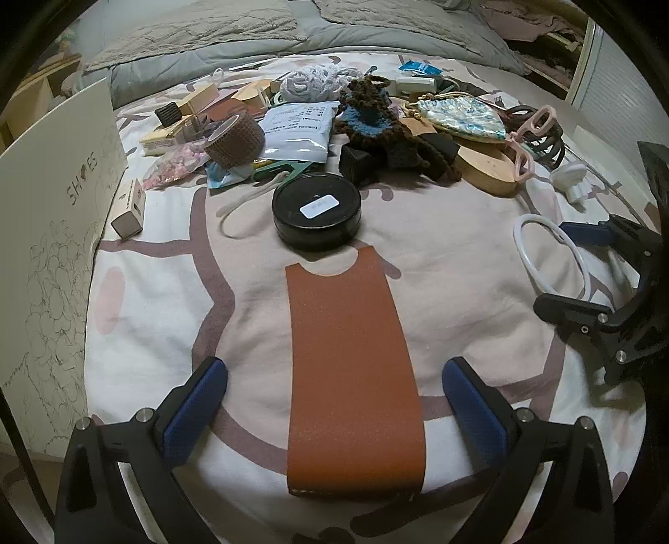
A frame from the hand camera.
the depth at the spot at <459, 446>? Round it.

around 8 cm

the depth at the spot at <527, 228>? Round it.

around 14 cm

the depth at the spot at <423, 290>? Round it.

around 12 cm

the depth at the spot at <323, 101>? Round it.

around 21 cm

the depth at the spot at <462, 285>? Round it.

around 12 cm

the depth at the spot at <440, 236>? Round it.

around 14 cm

